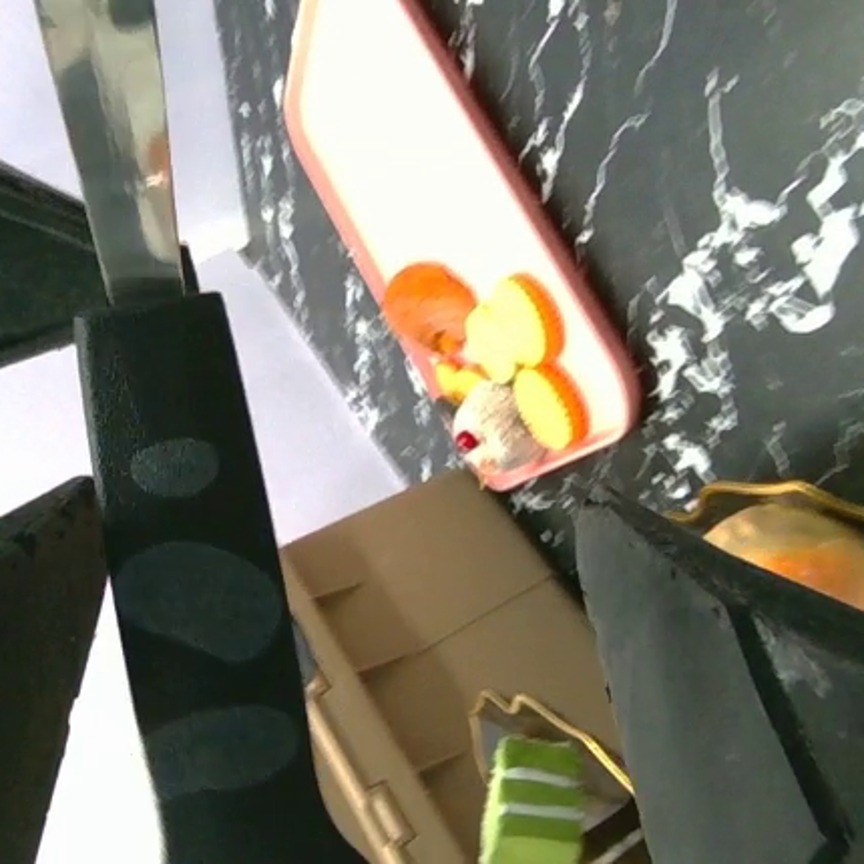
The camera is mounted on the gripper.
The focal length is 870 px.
Q1. Name the object, the green cake or the pink tray near 404,159, that is farther from the gripper's fingertips. Format: JSON
A1. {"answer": "pink tray"}

Q2. So in this frame, is the gripper off to the right or the left of the tan toolbox near 424,603? Format: JSON
A2. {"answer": "left"}

Q3. To drag the tan toolbox near 424,603 across to the pink tray near 404,159, does it go up or down in the image? Format: JSON
A3. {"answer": "up"}

